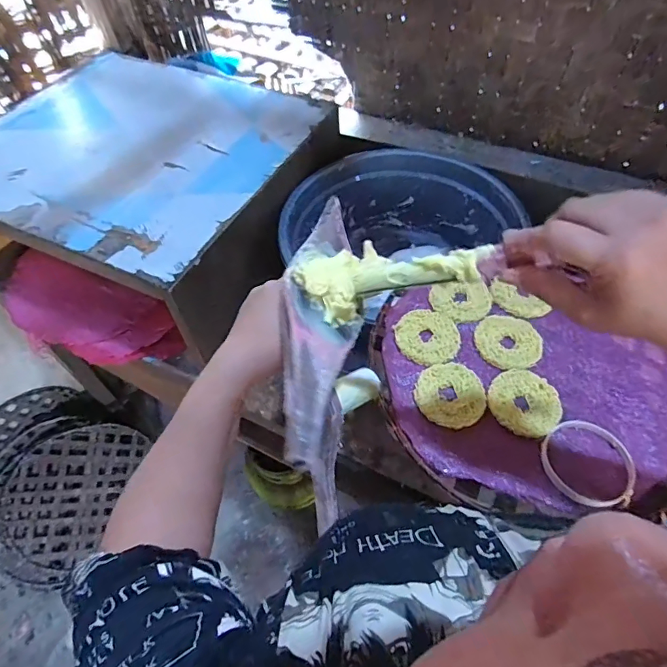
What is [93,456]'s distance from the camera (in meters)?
1.320

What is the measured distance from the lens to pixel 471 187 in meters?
0.838

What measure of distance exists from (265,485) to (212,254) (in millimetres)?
732

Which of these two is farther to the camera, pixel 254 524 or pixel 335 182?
pixel 254 524

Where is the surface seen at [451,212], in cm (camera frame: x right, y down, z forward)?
(23.7, -24.4, 89.8)

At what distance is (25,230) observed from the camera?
0.668 metres

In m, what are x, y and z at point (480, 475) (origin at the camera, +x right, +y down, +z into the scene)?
(0.153, 0.147, 0.460)

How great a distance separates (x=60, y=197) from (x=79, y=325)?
0.870ft

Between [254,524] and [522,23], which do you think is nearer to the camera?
[522,23]

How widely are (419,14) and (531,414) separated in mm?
812

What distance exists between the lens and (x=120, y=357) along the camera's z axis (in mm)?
804

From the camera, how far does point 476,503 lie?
442mm

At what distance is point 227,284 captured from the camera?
30.46 inches

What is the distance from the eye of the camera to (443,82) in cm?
95.7

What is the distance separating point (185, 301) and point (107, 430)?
2.772ft

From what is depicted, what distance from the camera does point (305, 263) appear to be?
330 millimetres

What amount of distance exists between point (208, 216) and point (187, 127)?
274 mm

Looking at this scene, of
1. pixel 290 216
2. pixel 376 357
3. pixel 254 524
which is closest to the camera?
pixel 376 357

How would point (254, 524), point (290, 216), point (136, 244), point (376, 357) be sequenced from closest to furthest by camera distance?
point (376, 357) < point (136, 244) < point (290, 216) < point (254, 524)

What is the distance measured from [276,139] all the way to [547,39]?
0.525 meters

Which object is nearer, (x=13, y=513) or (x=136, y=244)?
(x=136, y=244)

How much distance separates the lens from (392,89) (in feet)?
3.383

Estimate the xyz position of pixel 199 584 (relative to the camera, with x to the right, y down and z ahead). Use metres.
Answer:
(-0.088, 0.165, 0.291)
